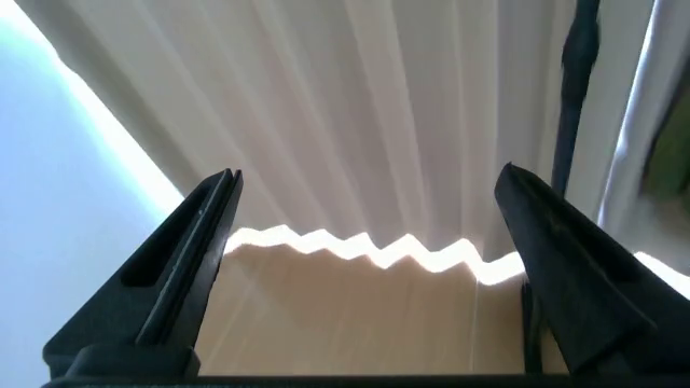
[INFO] distance camera to pixel (553, 274): 132 millimeters
